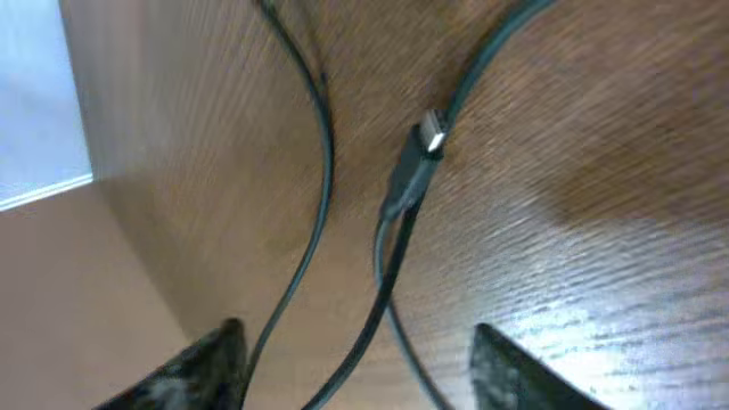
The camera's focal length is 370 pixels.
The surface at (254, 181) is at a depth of 21 cm.
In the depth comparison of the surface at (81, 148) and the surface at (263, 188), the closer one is the surface at (263, 188).
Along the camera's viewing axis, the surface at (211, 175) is 25 cm out.
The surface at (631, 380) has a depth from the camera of 10 cm.
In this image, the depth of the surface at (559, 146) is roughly 9 cm.
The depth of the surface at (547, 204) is 10 cm.
